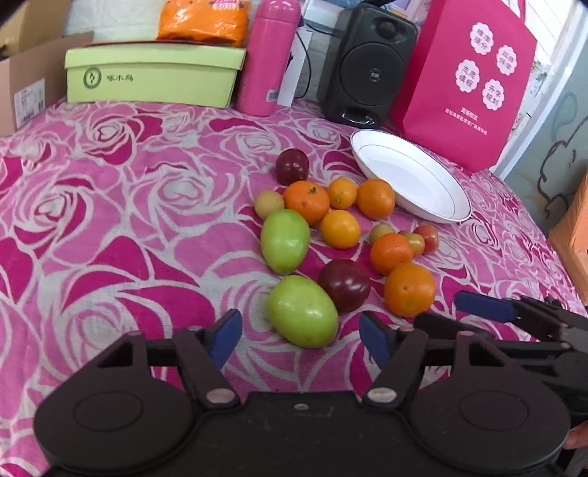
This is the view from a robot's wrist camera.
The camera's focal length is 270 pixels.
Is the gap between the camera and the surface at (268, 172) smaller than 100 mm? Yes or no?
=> no
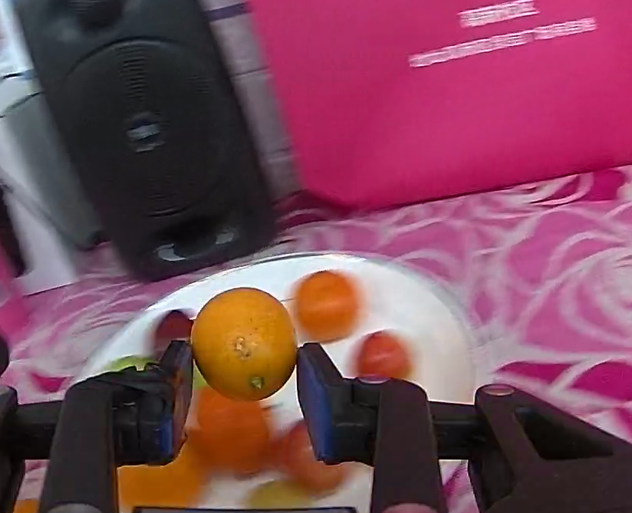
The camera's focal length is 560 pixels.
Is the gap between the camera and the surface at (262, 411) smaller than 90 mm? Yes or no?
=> no
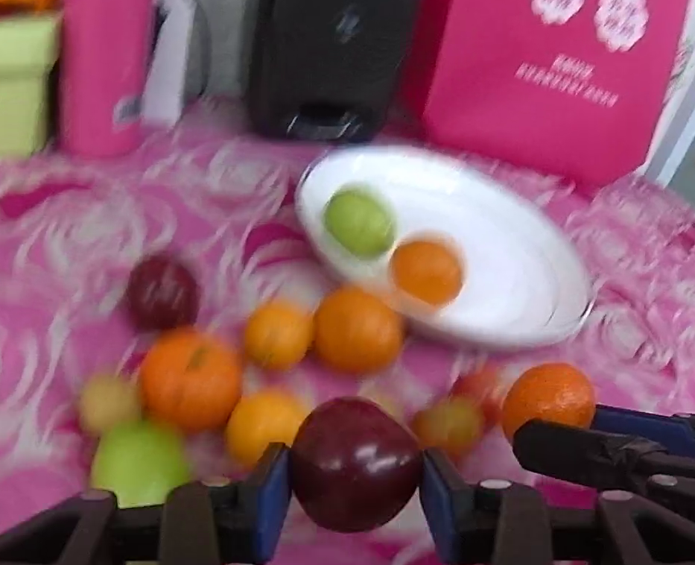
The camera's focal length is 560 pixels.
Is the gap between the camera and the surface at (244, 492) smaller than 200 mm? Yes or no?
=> yes
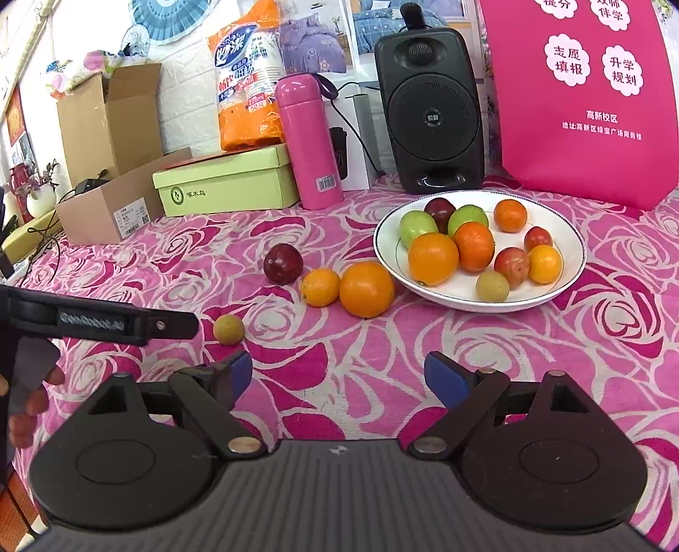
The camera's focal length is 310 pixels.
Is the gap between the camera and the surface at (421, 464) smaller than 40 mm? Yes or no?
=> no
